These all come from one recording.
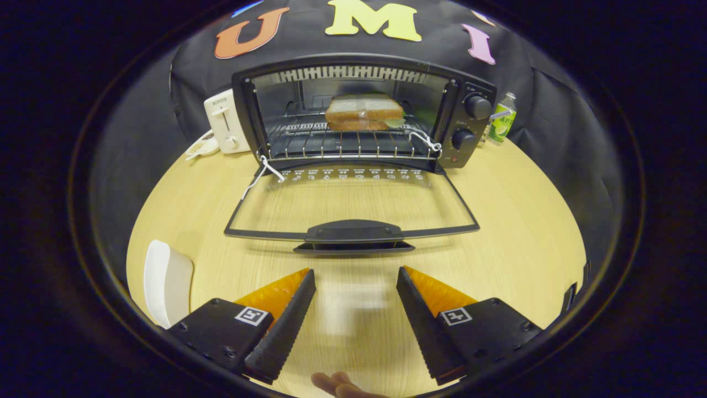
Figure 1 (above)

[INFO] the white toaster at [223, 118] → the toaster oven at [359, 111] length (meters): 0.229
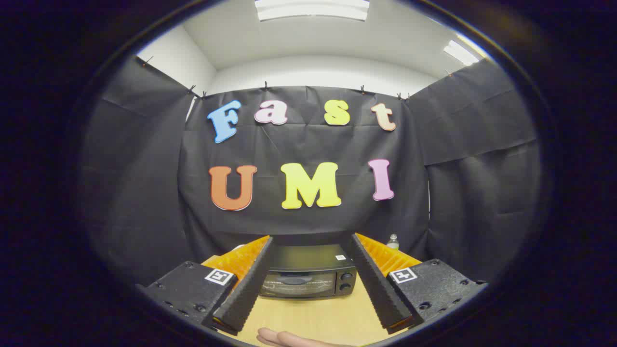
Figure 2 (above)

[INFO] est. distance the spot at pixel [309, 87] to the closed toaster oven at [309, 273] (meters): 1.392
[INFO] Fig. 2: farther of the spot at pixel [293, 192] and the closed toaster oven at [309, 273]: spot at pixel [293, 192]
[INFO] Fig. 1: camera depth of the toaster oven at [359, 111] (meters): 0.188
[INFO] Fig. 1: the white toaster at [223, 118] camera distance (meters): 0.203
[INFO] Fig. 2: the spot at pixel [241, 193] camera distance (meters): 0.844
